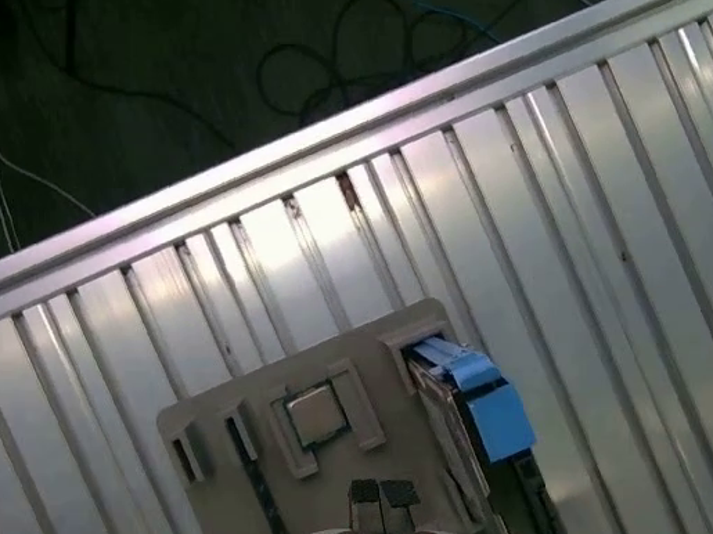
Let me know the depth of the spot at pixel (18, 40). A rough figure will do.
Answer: roughly 1.19 meters
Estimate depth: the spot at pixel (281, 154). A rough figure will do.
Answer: roughly 0.38 meters
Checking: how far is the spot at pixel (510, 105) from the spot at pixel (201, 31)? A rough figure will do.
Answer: roughly 1.02 meters
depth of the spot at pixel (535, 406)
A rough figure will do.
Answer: roughly 0.38 meters
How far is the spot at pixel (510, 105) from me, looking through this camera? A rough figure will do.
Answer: roughly 0.39 meters
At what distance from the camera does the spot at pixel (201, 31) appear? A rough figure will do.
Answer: roughly 1.21 meters
